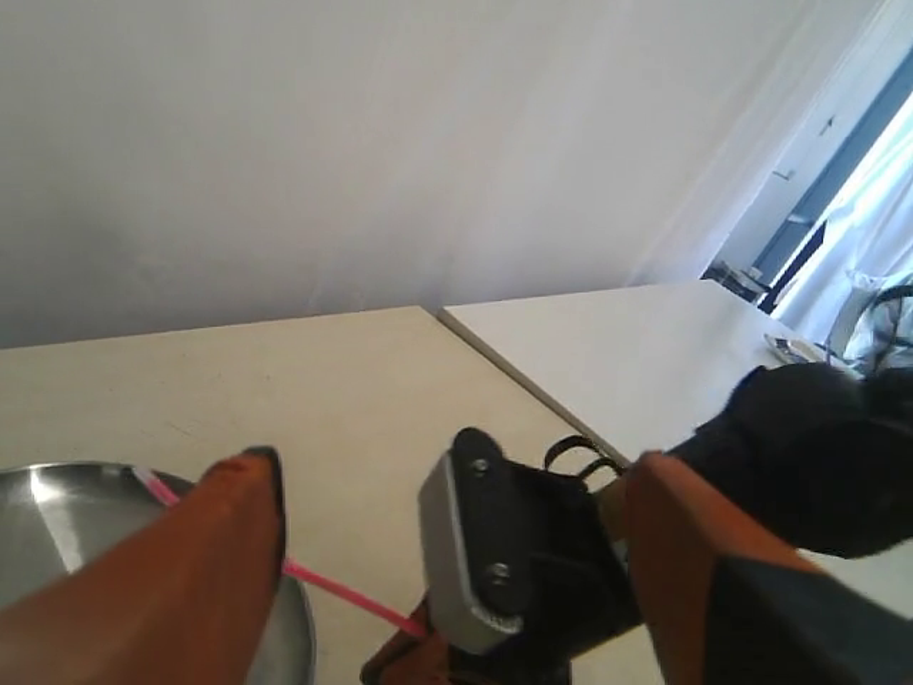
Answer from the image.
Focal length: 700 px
What would it take, sideways and vertically, for the arm to point at the plate at (57, 514)?
Answer: Left: 10.4 in, down: 8.6 in
With 5 in more along my pointing direction, would I still be short of the plate at (57, 514)? True or false?
Answer: True
